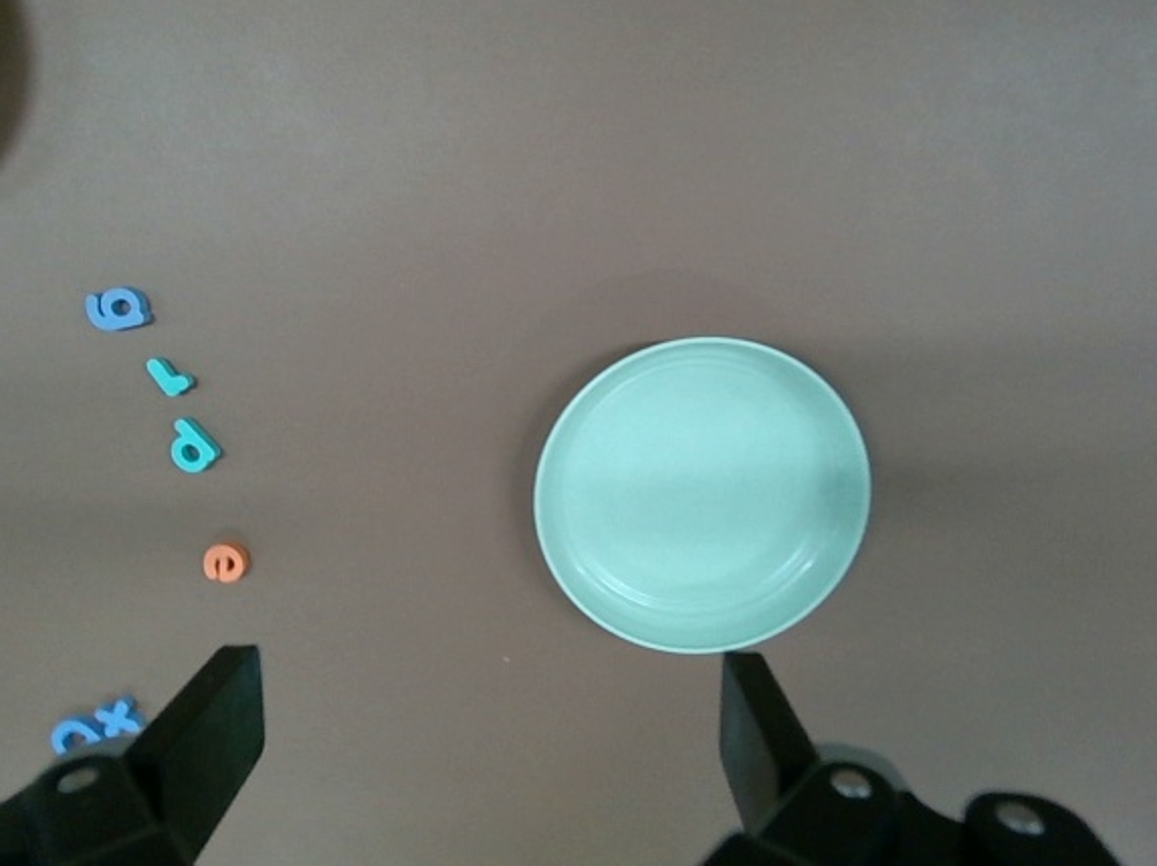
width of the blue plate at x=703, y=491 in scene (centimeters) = 20
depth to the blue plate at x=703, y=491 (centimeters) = 48
